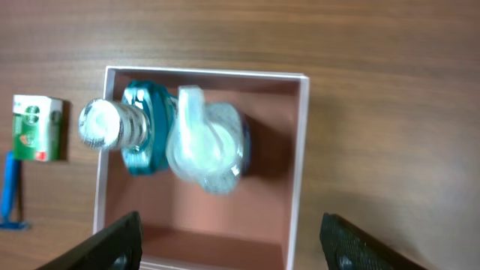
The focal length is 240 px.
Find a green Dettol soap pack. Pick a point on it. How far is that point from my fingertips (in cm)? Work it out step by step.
Where the fingertips would meet: pixel (237, 223), depth ≈ 9.5 cm
Green Dettol soap pack: pixel (37, 109), depth ≈ 32.0 cm
Forward = object depth − fingertip depth = 32.0 − 9.5 = 22.5 cm
Right of the fingertips ≈ -26.6 cm
Down from the fingertips ≈ -6.8 cm
Total distance = √(forward² + right² + down²) = √(22.5² + (-26.6)² + (-6.8)²) = 35.5 cm
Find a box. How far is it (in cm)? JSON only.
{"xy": [211, 232], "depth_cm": 31.8}
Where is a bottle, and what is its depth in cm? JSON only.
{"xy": [125, 126], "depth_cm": 15.2}
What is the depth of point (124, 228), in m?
0.078
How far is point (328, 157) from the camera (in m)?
0.300
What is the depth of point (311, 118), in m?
0.303
